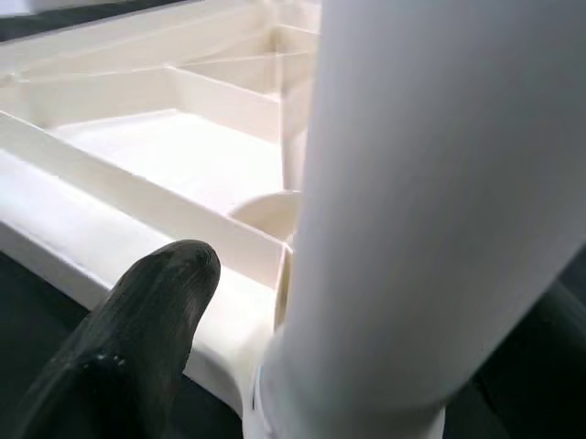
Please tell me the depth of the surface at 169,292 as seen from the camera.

2.7 in, roughly.

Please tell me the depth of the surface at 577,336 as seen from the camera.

2.3 in, roughly.

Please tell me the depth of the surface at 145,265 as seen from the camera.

2.9 in, roughly.

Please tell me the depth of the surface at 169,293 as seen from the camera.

2.7 in, roughly.

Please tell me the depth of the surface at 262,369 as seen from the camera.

3.2 in, roughly.

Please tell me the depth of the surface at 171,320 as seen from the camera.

2.6 in, roughly.

